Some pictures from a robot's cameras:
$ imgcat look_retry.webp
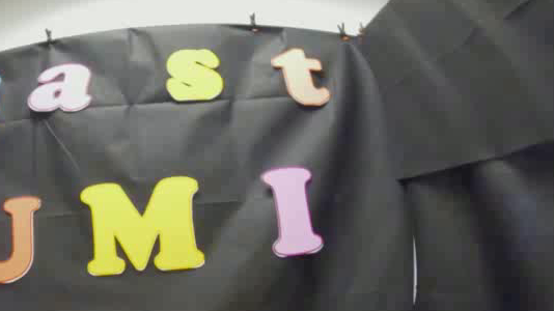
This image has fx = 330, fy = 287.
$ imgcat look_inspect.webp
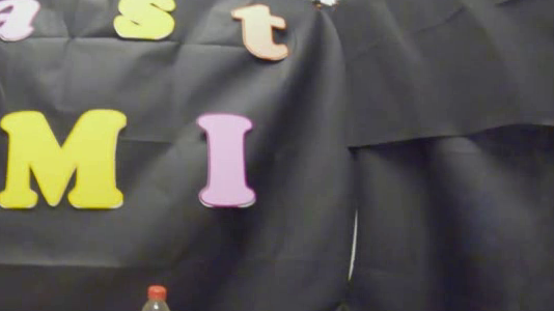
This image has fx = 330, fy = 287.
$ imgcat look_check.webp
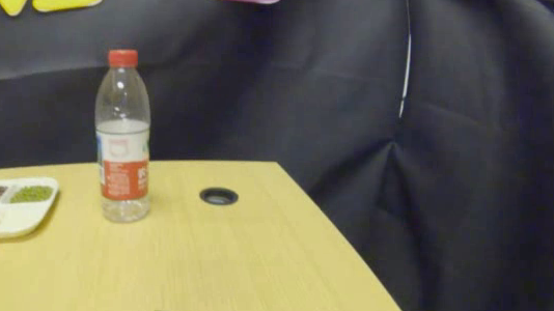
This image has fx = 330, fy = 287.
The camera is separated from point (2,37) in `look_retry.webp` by 0.986 m.
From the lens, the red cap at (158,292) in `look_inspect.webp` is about 0.474 m away.
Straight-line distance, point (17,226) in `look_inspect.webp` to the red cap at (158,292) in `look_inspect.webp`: 0.513 m.
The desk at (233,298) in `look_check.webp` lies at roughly 0.281 m from the camera.
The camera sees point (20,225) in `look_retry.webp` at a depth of 0.771 m.
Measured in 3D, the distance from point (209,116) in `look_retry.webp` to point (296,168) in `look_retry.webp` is 0.337 m.
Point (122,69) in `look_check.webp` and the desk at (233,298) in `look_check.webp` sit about 0.294 m from each other.
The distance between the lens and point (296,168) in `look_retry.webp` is 1.085 m.
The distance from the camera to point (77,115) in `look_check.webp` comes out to 0.612 m.
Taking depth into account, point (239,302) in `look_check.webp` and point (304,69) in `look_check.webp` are 0.631 m apart.
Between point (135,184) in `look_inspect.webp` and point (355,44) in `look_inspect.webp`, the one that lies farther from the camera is point (355,44) in `look_inspect.webp`.
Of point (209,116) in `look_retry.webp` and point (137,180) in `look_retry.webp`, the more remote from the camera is point (209,116) in `look_retry.webp`.
